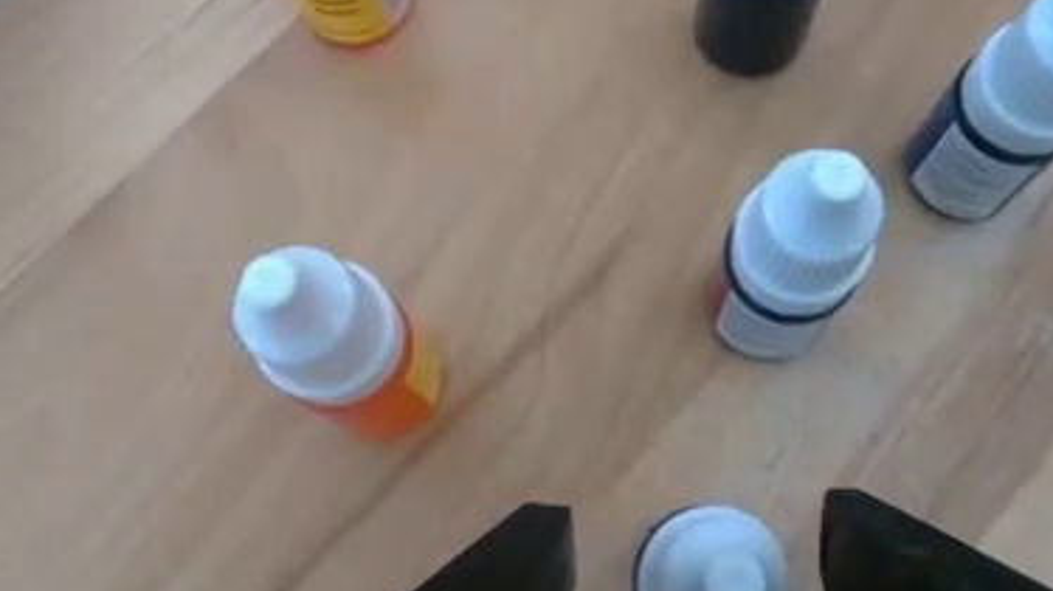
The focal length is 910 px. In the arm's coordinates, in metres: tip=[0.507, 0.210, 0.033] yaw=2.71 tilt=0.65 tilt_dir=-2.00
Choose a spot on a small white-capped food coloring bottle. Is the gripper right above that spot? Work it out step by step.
Small white-capped food coloring bottle: pixel (708, 581)
Going straight down, the gripper lands at: (701, 522)
Error right in the image ≈ -0.002 m
Error up in the image ≈ -0.008 m
Image right, in the arm's axes = (cos(yaw), sin(yaw)) = (cos(2.71), sin(2.71)) = (-0.908, 0.418)
Image up, in the arm's axes = (-sin(yaw), cos(yaw)) = (-0.418, -0.908)
Move = error right × image right + error up × image up = -0.002 × (-0.908, 0.418) + (-0.008) × (-0.418, -0.908) = (0.005, 0.006) m
New position = tip + move = (0.507, 0.210) + (0.005, 0.006) = (0.512, 0.216) m
Length of the move = √(0.005² + 0.006²) = 0.008 m
Lined up (within 0.02 m)? 0.008 < 0.02, so yes
